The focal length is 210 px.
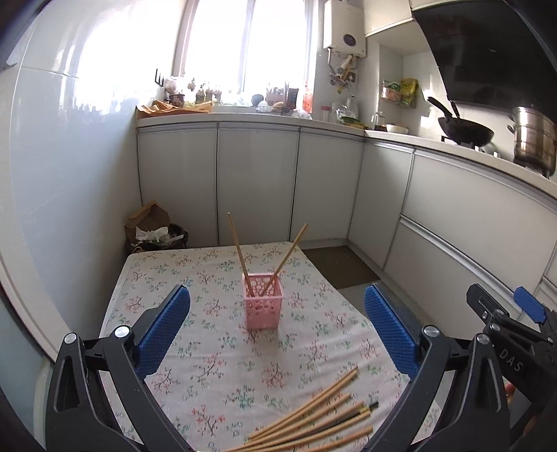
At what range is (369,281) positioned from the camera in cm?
108.7

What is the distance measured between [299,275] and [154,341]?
55.1 centimetres

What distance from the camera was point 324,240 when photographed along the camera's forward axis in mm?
1326

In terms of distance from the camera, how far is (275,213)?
1.147 metres

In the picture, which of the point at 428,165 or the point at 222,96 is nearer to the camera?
the point at 428,165

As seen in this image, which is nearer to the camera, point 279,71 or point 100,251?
point 100,251

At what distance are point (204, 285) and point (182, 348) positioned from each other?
202 mm

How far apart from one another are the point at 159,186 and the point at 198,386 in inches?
35.64

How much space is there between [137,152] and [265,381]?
103.3 centimetres

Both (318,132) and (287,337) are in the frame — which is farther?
(318,132)

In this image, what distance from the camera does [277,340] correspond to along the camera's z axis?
0.397 meters

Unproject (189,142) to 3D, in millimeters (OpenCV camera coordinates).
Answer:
(-410, -393, 872)

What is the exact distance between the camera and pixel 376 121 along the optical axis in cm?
124.2

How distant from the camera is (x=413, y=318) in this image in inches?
2.87

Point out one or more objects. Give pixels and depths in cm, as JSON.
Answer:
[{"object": "floral tablecloth", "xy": [208, 364], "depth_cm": 32.2}, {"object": "pink perforated basket", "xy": [263, 300], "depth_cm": 37.8}, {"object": "paper bag", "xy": [147, 218], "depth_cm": 80.6}]

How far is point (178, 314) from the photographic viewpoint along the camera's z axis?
9.2 cm

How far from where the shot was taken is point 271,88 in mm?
1341

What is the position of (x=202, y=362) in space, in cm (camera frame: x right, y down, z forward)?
(-14.0, 25.1, 32.3)
